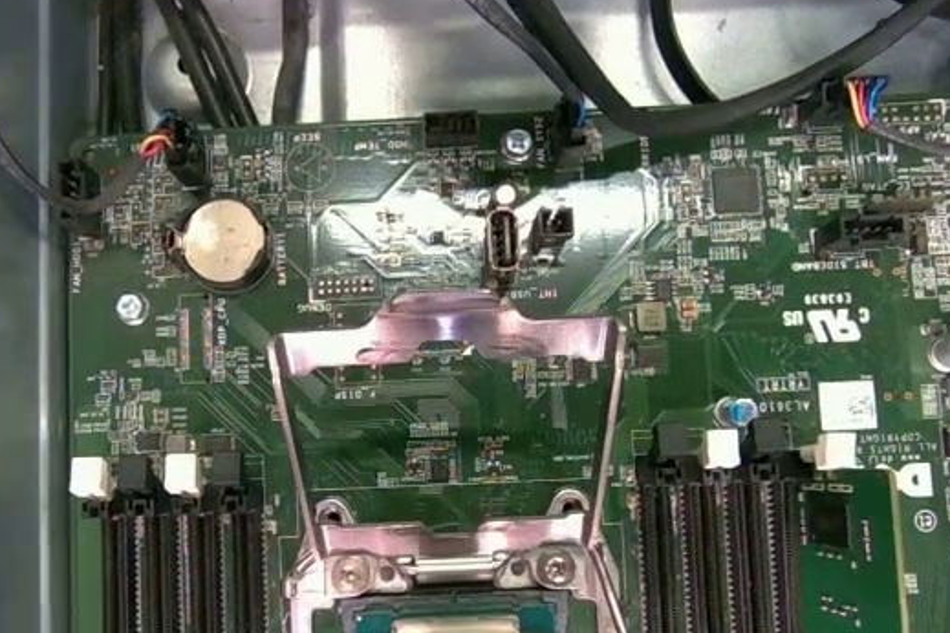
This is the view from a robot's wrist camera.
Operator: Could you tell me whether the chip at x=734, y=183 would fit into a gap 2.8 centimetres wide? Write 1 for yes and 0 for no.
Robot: 1
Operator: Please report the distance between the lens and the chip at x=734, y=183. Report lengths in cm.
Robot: about 17.3 centimetres
